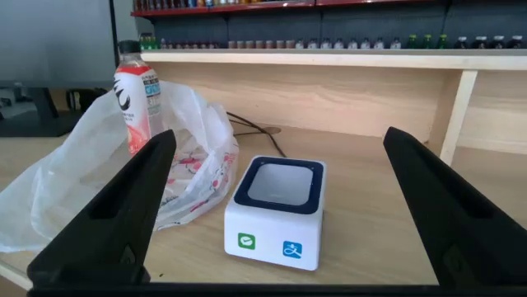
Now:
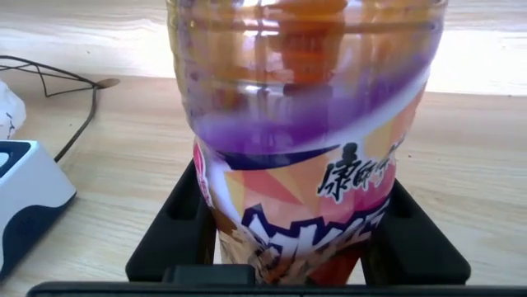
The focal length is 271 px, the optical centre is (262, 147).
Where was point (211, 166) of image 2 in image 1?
out of view
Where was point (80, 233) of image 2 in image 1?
[345, 233]
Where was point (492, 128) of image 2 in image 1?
out of view
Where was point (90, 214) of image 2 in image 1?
[343, 222]
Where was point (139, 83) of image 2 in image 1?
[300, 133]
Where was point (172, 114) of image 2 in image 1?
[349, 158]
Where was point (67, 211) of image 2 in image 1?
hidden
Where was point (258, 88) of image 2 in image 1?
out of view
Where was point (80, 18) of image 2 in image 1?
[262, 82]
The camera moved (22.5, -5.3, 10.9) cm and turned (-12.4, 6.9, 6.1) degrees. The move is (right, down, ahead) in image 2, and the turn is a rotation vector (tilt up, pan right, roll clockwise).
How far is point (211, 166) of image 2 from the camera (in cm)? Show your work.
In image 1: out of view, so can't triangulate
Estimated depth ≈ 7.1 cm
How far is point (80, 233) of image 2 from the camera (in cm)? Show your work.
In image 1: (345, 233)
Lens distortion: small
Corrected for the turn = (345, 233) rotated by (12.4, -6.9, -6.1) degrees = (313, 163)
Disparity in x = 313 - 80 = 233 px
Pixels from centre = 313 - 262 = 51 px
Depth = (focal length * move right - pixels from centre * move ahead) / disparity = (271 * 22.5 - 51 * 10.9) / 233 = (6097.5 - 555.9) / 233 = 5541.6 / 233 = 23.8 cm
